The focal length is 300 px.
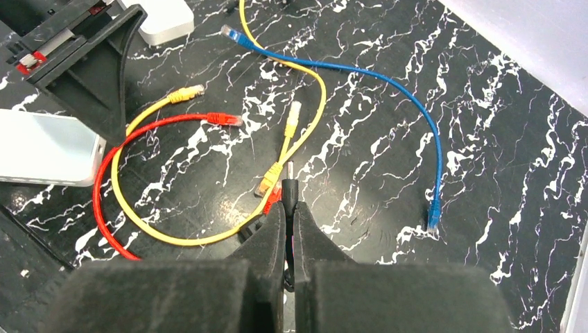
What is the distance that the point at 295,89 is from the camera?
42.3 cm

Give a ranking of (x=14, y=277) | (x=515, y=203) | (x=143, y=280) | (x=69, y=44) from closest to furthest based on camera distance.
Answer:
(x=143, y=280) < (x=69, y=44) < (x=14, y=277) < (x=515, y=203)

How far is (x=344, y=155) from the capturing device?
0.408m

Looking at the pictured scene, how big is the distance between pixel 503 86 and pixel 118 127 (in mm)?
610

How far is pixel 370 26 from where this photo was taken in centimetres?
50.4

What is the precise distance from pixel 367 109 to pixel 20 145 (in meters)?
0.411

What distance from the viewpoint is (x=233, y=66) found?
41.0 cm

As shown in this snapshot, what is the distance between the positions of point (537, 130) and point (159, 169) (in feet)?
2.005

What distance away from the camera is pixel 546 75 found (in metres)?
0.566

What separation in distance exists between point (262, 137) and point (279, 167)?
5.3cm

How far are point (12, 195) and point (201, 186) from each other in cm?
18.1

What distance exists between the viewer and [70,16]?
0.757 feet

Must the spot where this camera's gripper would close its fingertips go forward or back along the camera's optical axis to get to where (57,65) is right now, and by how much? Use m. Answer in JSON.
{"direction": "forward", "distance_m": 0.065}

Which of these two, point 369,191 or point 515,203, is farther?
point 515,203

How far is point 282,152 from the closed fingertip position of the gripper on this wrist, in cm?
22.3

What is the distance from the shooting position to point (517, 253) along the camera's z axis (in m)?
0.425

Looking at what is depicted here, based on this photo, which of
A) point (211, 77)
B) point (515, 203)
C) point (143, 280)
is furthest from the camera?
point (515, 203)

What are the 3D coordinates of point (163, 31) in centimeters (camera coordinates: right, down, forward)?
(-16.7, -17.6, 38.1)

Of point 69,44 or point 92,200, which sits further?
point 92,200

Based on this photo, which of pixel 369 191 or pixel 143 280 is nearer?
pixel 143 280

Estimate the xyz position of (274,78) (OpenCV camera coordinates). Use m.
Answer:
(-0.028, -0.127, 0.421)

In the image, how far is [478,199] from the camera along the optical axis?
17.28 inches

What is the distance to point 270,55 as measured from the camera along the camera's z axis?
1.362 ft

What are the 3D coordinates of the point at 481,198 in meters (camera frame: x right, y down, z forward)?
(0.277, 0.042, 0.442)

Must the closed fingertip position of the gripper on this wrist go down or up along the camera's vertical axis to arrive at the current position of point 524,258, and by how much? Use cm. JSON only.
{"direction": "down", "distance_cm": 10.9}

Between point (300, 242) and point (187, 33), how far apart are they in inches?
16.05

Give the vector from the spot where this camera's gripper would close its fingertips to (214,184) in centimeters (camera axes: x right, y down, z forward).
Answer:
(-8.6, -0.1, 20.2)
